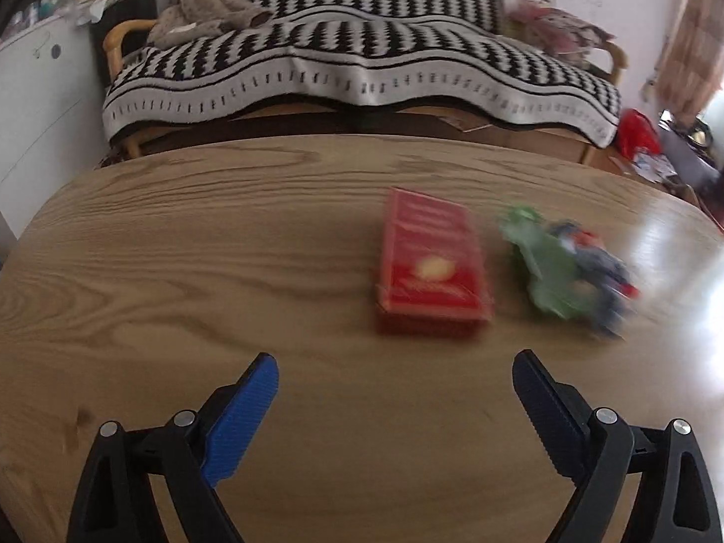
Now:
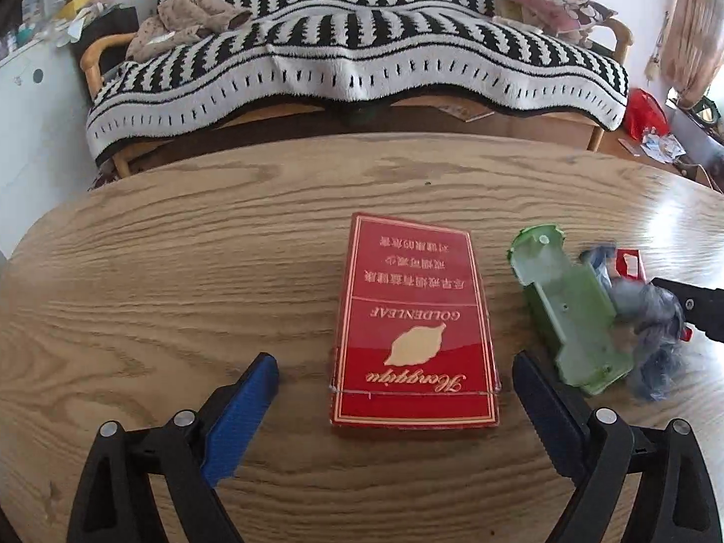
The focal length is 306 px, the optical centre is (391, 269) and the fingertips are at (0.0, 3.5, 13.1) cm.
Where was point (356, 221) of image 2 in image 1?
[392, 191]
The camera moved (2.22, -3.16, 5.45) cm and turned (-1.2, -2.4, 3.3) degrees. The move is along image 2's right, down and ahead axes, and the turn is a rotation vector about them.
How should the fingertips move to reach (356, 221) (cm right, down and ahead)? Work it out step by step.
Match in image 1: (392, 191)
Lens distortion: small
Without the rotation = (392, 191) rotated by (1.2, 2.4, -3.3) degrees = (400, 184)
Shift in x = 400 - 356 = 44 px
Pixels from centre = 400 - 391 = 9 px
Depth = (focal length * move right - pixels from centre * move ahead) / shift = (306 * 2.22 - 9 * 5.45) / 44 = (679.32 - 49.05) / 44 = 630.27 / 44 = 14.3 cm
Right of the camera = (x - centre x) * depth / focal length = (356 - 391) * 14.3 / 306 = -1.6 cm
Down from the camera = (y - centre y) * depth / focal length = (221 - 269) * 14.3 / 306 = -2.2 cm
From the fingertips = (right, down, depth) - fingertips = (-1.6, -2.2, 14.3) - (0.0, 3.5, 13.1) = (-1.6, -5.7, 1.2) cm
Between the fingers? no
